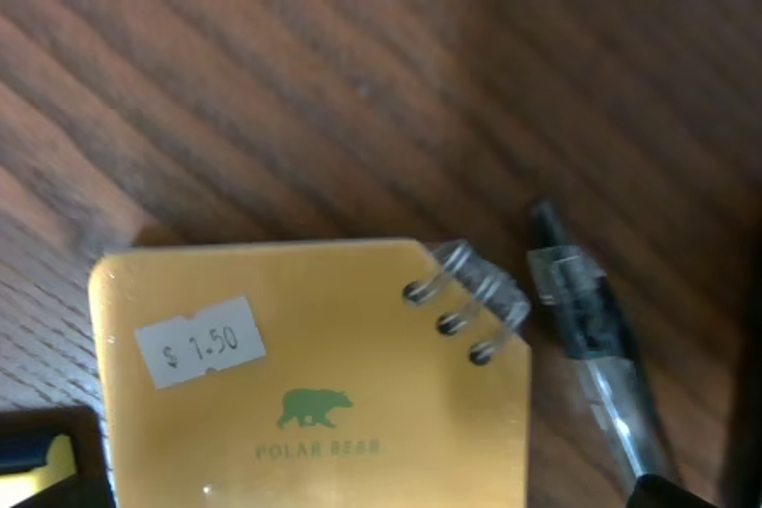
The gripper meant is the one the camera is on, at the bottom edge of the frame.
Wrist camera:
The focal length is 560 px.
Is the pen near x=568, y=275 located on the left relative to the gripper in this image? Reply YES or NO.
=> NO
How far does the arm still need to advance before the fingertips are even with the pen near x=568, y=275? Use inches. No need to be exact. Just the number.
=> 1
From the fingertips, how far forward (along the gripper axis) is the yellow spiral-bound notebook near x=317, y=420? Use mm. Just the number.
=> 14
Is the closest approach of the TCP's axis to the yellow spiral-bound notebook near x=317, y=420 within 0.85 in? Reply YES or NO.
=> YES
